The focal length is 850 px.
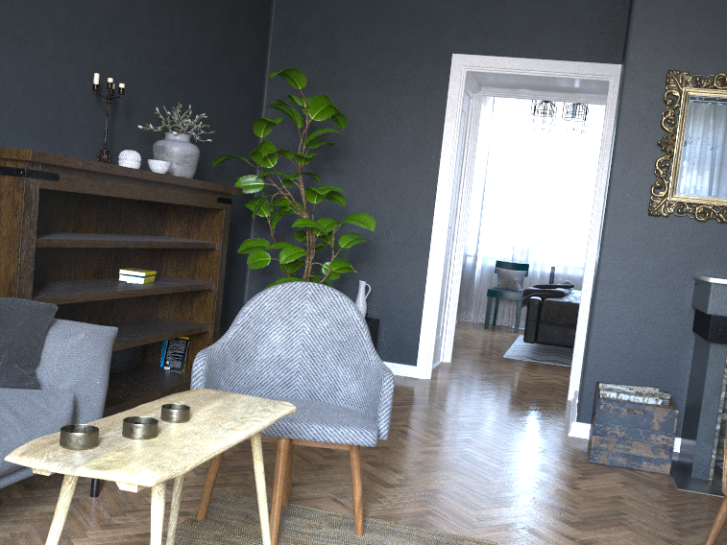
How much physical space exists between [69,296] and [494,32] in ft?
11.8

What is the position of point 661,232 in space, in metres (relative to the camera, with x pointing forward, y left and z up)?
(4.55, -1.61, 0.21)

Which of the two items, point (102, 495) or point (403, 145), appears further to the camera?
point (403, 145)

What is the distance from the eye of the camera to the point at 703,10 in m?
4.47

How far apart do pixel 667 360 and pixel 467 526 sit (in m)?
2.04

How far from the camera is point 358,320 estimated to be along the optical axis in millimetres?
2931

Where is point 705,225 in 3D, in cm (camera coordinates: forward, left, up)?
(449, -182, 25)

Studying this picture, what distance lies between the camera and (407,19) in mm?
6027

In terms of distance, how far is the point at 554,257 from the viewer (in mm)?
10668

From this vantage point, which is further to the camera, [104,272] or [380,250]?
[380,250]

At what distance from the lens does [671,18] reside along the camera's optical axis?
4.51m

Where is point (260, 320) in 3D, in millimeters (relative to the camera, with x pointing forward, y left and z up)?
(2951, 354, -168)

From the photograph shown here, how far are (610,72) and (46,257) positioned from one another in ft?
12.3

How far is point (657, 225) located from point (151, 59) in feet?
9.48

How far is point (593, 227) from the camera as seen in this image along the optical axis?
572 centimetres

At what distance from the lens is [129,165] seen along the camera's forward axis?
4183 millimetres

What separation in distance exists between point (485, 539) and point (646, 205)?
2.38m

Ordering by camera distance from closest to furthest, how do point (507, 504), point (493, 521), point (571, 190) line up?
point (493, 521), point (507, 504), point (571, 190)

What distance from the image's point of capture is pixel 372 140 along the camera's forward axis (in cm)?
611

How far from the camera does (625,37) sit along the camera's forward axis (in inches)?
213

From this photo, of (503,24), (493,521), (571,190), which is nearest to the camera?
(493,521)

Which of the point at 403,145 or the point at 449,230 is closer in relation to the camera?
the point at 403,145

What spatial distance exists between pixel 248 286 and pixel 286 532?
373 cm
